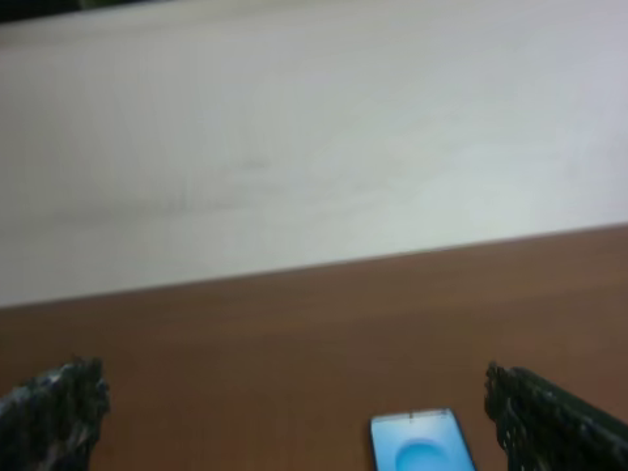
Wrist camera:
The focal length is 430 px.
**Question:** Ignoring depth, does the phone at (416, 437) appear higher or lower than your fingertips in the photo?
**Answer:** lower

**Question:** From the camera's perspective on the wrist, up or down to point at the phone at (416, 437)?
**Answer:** down

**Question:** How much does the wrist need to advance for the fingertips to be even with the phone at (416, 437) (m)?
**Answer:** 0.176

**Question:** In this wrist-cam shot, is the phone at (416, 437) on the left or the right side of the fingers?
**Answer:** right

